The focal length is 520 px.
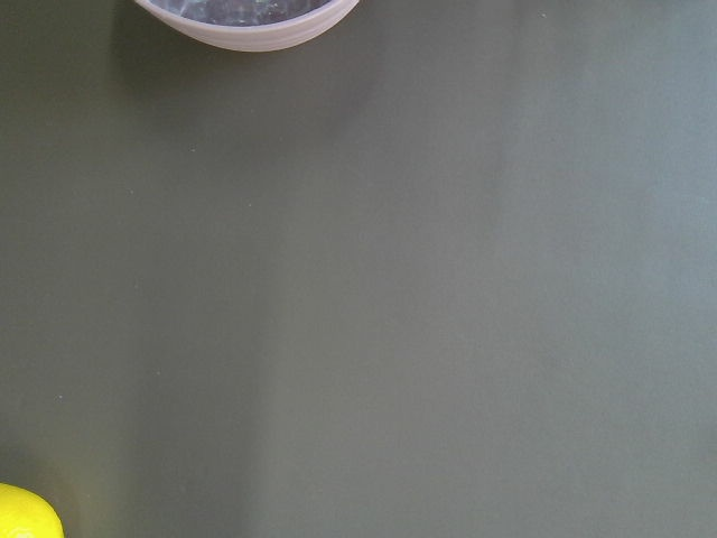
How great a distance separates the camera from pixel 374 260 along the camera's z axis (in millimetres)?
381

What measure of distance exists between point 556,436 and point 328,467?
0.168 m

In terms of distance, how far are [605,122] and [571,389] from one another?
0.202m

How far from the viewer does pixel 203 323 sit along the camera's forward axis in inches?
14.76

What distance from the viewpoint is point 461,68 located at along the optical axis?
0.390 m

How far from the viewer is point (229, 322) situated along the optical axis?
1.232ft

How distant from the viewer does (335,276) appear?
380 millimetres

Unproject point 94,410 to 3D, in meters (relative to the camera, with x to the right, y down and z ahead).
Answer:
(-0.189, 0.102, 0.369)

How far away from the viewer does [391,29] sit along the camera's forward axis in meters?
0.390

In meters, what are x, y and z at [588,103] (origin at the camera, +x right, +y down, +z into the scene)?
(0.173, -0.124, 0.392)

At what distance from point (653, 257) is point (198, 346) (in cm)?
34.3

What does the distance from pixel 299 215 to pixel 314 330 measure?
0.084m

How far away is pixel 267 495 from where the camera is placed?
1.216ft

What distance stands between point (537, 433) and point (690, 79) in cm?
29.4

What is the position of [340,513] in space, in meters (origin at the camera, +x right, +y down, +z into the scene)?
(-0.014, 0.177, 0.372)

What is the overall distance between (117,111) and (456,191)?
0.256m

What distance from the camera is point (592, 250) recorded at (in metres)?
0.387

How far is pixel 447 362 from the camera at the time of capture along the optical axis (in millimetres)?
380
